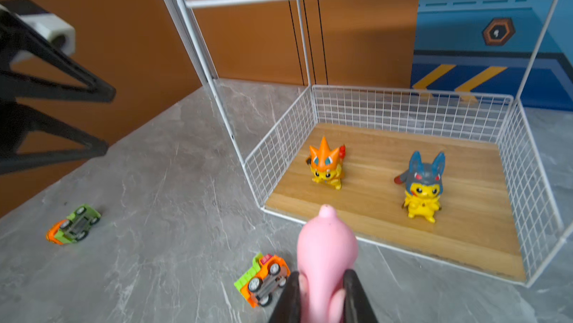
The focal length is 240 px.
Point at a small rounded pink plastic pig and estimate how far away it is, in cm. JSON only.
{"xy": [327, 242], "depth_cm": 9.0}
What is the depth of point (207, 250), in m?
0.299
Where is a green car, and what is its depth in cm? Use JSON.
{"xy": [69, 231], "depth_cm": 32.6}
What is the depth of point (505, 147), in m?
0.335
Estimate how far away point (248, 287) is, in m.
0.230
